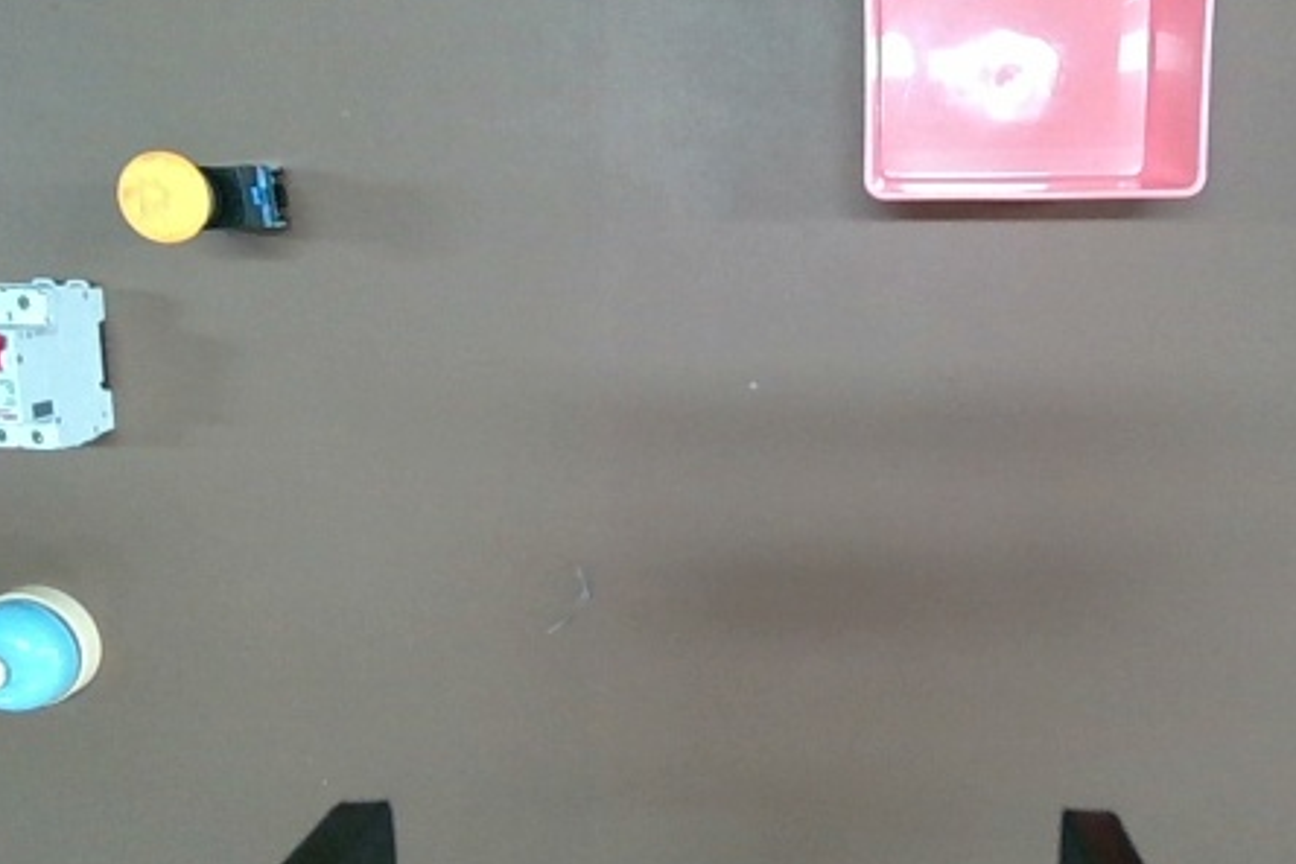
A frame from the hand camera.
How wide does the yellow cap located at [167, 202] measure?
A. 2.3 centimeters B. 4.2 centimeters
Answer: B
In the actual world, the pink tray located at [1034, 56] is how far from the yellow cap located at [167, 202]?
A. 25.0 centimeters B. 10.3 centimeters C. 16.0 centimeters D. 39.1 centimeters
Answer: D
